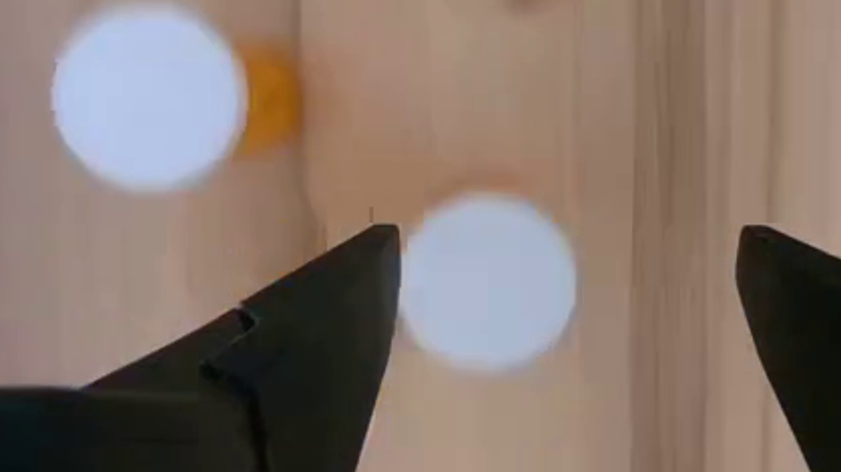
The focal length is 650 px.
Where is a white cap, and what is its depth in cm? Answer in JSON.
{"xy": [147, 85], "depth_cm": 15.8}
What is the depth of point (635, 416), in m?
0.237
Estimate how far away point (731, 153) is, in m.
0.230
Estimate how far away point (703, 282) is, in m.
0.233
